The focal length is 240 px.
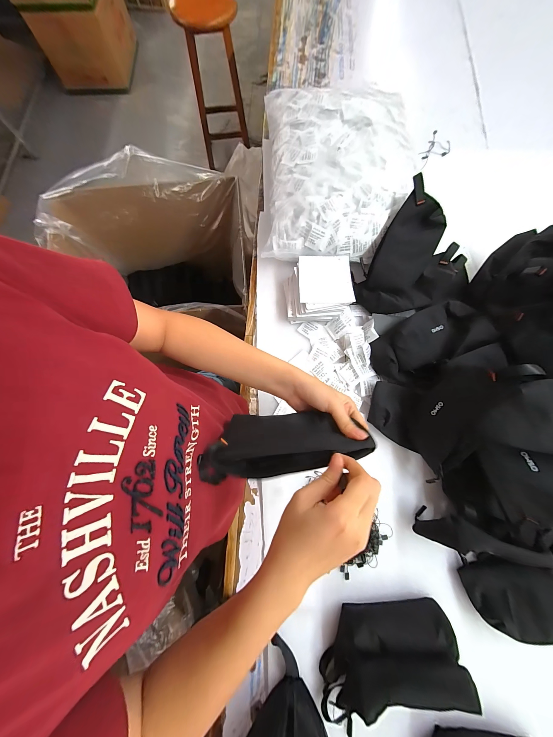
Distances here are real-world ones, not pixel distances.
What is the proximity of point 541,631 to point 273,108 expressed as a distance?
1103mm

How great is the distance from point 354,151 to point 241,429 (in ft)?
1.88

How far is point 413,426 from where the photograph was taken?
42.7cm

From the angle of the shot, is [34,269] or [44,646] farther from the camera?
[34,269]

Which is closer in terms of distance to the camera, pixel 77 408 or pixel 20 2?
pixel 77 408

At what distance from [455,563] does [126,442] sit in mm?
554

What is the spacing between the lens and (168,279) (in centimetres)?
114.4

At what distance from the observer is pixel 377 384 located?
0.46 meters

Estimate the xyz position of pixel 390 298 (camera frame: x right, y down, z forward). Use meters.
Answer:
(0.224, -0.138, 0.472)

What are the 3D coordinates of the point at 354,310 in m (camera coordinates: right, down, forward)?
(0.169, -0.127, 0.525)

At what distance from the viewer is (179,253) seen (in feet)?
3.36

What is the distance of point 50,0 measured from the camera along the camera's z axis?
134.9cm

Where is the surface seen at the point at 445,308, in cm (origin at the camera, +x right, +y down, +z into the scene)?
(32.5, -11.5, 46.5)

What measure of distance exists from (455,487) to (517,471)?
0.09 m

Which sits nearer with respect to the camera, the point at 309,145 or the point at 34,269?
the point at 34,269

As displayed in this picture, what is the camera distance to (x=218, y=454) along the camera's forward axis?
0.932 feet

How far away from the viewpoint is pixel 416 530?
40.9 centimetres

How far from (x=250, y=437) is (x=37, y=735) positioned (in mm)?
232

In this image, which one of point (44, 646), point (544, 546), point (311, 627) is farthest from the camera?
point (311, 627)

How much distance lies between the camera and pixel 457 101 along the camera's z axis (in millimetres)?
688

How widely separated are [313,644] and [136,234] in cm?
121.1

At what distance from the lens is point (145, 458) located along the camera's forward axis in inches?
7.93

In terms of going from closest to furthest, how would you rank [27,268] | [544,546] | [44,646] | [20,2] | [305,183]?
1. [44,646]
2. [27,268]
3. [544,546]
4. [305,183]
5. [20,2]
